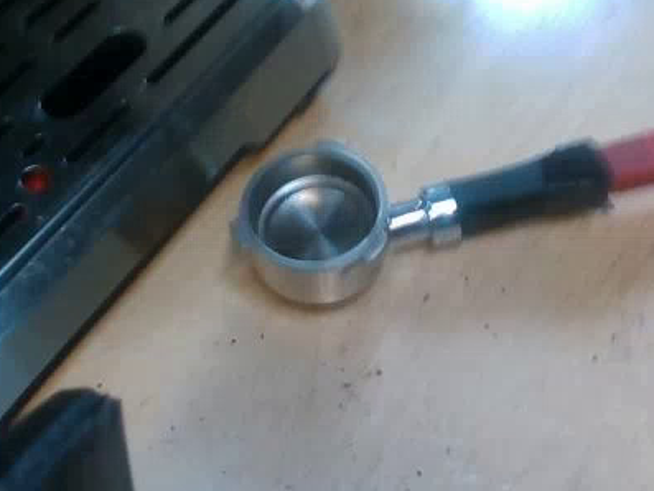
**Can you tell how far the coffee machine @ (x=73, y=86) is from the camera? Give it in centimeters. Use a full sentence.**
Seen from the camera, the coffee machine @ (x=73, y=86) lies at a depth of 41.2cm.

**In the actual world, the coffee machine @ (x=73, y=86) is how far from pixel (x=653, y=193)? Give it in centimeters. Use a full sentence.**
The vector from the coffee machine @ (x=73, y=86) to pixel (x=653, y=193) has a length of 25.7cm.

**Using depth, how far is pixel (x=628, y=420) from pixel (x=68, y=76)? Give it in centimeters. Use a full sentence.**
Pixel (x=628, y=420) and pixel (x=68, y=76) are 26.1cm apart.

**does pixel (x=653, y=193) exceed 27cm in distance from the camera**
yes

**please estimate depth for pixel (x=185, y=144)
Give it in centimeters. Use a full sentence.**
Pixel (x=185, y=144) lies at roughly 40.0cm from the camera.

